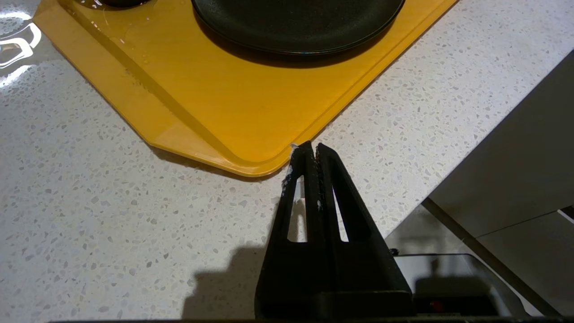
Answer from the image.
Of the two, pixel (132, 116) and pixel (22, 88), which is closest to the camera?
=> Pixel (132, 116)
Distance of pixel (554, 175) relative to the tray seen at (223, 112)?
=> 683 millimetres
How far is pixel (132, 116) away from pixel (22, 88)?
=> 132 millimetres
